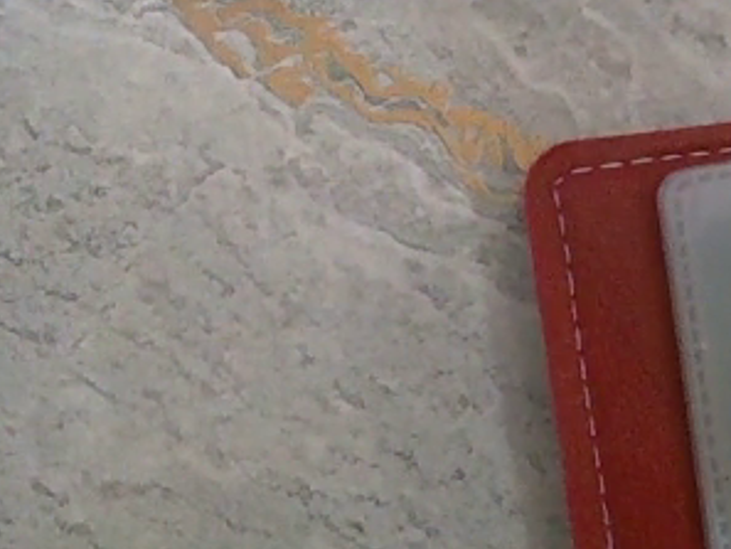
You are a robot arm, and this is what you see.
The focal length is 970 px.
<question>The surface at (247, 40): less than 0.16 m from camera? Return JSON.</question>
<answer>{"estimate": true}</answer>
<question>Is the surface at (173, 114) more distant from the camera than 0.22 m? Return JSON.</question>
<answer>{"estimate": false}</answer>
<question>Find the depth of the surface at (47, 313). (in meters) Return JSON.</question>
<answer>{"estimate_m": 0.111}</answer>
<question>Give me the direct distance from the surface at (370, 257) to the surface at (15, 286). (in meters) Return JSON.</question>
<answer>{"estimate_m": 0.041}</answer>
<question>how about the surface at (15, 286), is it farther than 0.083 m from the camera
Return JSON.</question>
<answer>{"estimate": true}</answer>
